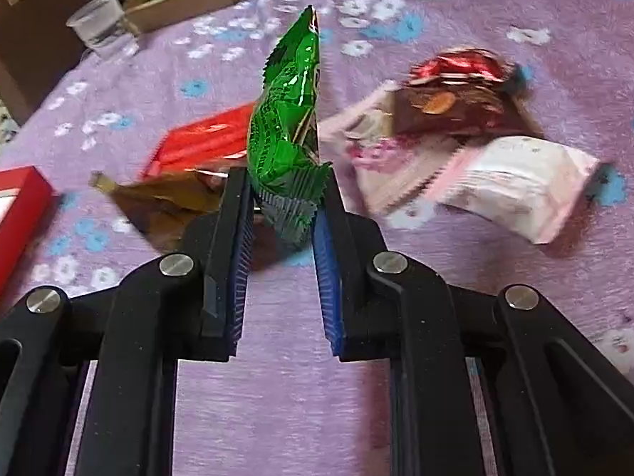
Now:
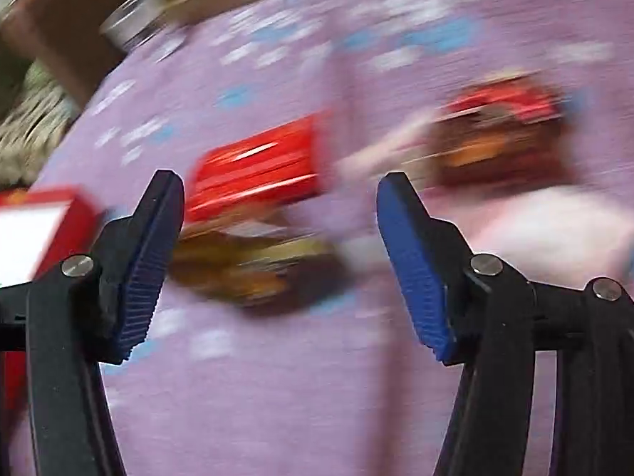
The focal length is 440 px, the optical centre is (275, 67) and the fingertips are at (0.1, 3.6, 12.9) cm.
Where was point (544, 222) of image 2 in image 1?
[504, 160]
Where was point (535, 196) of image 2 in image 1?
[491, 142]
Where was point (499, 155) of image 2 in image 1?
[455, 109]
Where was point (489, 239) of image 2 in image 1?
[449, 178]
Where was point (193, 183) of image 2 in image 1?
[153, 160]
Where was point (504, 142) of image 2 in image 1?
[460, 98]
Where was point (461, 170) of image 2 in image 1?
[422, 123]
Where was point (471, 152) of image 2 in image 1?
[429, 110]
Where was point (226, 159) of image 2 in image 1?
[187, 136]
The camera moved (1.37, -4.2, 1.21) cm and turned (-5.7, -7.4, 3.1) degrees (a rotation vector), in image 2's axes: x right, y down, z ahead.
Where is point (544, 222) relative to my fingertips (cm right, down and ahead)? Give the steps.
Match in image 1: (504, 160)
Lens distortion: too large to triangulate
Depth by eye ≈ 13.8 cm
Right of the camera ≈ 10.3 cm
Down from the camera ≈ 6.0 cm
From the fingertips = (right, down, depth) − fingertips = (10.3, 6.0, 13.8) − (0.1, 3.6, 12.9) = (10.2, 2.4, 0.9) cm
Is that point where the fingertips would close? no
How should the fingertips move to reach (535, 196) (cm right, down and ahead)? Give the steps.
Match in image 1: (491, 142)
Lens distortion: too large to triangulate
Depth by eye ≈ 15.4 cm
Right of the camera ≈ 10.8 cm
Down from the camera ≈ 5.3 cm
From the fingertips = (right, down, depth) − fingertips = (10.8, 5.3, 15.4) − (0.1, 3.6, 12.9) = (10.7, 1.7, 2.5) cm
Is that point where the fingertips would close? no
